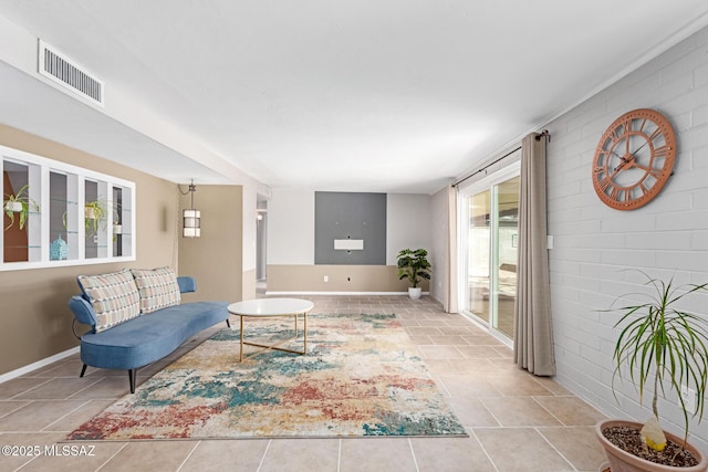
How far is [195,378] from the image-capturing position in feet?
10.3

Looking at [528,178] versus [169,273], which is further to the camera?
[169,273]

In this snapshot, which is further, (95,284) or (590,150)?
(95,284)

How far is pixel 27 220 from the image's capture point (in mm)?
3248

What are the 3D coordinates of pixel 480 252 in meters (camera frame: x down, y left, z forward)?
(0.26, -2.02, 5.47)

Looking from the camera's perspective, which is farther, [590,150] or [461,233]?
[461,233]

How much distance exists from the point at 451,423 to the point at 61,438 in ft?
8.51

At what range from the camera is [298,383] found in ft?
10.0

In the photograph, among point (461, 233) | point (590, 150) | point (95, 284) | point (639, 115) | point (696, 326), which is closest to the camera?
point (696, 326)

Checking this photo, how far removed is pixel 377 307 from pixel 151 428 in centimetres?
456

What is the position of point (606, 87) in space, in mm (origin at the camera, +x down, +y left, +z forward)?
(-1102, -1879, 2549)

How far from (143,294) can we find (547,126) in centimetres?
473

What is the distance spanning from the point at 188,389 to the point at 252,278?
3572 millimetres

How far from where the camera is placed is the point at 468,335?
15.3 ft

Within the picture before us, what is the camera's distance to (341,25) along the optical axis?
6.22 feet

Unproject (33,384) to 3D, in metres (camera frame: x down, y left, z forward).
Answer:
(1.31, 2.82, 3.02)

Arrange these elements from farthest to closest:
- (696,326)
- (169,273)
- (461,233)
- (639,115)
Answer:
(461,233), (169,273), (639,115), (696,326)

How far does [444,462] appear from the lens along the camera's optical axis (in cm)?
201

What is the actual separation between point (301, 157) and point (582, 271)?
358 cm

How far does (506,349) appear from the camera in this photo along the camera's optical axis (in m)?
4.05

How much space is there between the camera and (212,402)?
2.69m

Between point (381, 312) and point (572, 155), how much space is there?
4018mm

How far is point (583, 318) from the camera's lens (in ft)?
9.14
